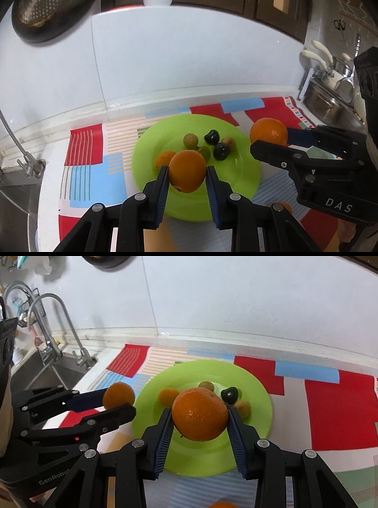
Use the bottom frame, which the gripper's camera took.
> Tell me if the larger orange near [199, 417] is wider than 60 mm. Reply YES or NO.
NO
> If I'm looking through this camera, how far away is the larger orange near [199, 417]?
102 mm
